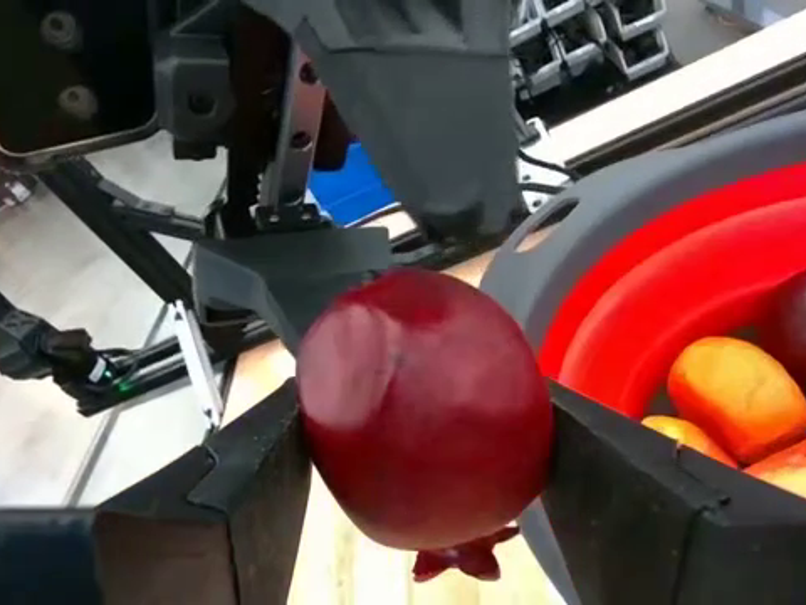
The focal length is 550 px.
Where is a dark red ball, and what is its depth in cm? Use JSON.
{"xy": [430, 412], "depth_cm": 7.9}
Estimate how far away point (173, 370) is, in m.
0.728
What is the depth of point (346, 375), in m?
0.085
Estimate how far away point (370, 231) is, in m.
0.176
